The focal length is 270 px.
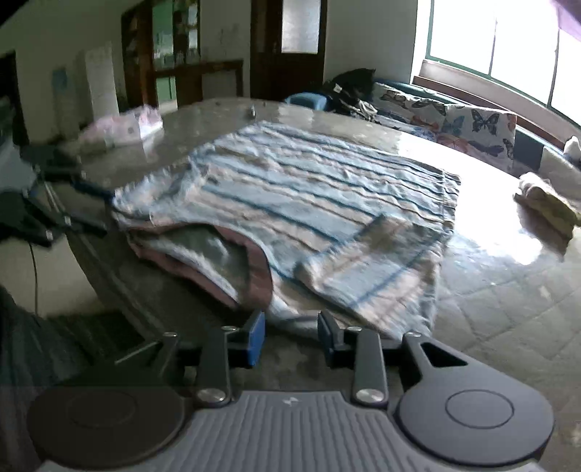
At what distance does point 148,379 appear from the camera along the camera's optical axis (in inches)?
2.25

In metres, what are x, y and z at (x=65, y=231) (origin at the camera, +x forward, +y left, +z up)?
(0.203, 0.228, 0.022)

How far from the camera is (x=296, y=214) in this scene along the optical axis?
29.2 cm

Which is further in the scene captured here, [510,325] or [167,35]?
[167,35]

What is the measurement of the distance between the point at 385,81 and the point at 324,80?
0.595 meters

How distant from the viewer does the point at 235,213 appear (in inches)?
11.36

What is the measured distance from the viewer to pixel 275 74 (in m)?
2.457

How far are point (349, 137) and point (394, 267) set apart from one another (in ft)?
1.293

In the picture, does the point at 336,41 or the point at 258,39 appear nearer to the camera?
the point at 336,41

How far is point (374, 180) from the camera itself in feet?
1.225

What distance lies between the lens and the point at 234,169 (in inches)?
14.93

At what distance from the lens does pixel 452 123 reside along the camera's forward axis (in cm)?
147.2

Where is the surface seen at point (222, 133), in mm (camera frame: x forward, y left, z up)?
(525, 143, 253)

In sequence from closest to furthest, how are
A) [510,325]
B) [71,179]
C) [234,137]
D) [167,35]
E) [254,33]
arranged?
1. [510,325]
2. [71,179]
3. [234,137]
4. [254,33]
5. [167,35]

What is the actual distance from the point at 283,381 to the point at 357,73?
2.233 m

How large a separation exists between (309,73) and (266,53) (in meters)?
0.621

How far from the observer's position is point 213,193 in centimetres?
32.2
